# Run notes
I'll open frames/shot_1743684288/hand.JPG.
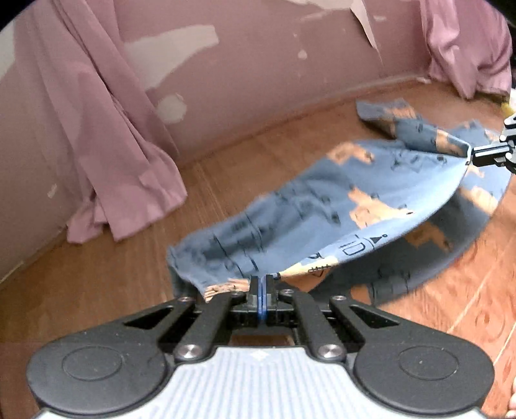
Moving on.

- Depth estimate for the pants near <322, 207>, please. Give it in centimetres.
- 27.2 cm.
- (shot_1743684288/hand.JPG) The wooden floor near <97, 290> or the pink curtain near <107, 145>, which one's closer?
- The wooden floor.
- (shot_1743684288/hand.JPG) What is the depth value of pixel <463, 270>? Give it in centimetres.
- 17.3 cm.
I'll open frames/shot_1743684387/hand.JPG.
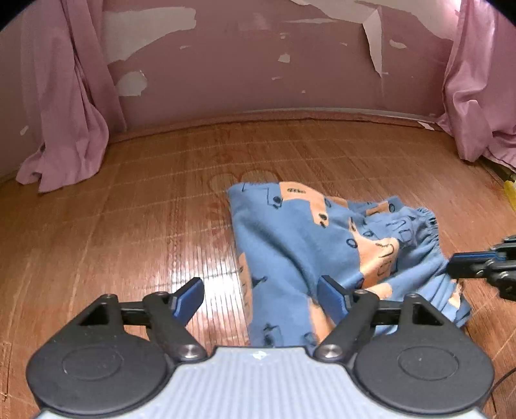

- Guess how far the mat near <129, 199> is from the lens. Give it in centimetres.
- 26.5 cm.
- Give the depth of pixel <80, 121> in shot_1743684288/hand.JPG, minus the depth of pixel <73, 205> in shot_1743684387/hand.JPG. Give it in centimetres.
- 6.8 cm.
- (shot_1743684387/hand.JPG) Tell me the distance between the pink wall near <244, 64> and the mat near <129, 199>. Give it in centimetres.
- 34.5 cm.
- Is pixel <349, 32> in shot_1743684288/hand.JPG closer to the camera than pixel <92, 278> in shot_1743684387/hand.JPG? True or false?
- False.
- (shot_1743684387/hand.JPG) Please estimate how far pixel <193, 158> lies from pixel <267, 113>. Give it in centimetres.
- 21.5 cm.
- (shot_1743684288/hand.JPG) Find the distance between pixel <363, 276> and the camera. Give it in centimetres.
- 20.9 cm.
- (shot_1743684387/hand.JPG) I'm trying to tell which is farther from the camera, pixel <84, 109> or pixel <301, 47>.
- Pixel <301, 47>.
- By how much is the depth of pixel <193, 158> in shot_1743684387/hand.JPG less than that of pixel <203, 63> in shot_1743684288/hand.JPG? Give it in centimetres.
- 10.5 cm.
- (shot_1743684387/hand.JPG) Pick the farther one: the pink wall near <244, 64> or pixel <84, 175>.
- The pink wall near <244, 64>.
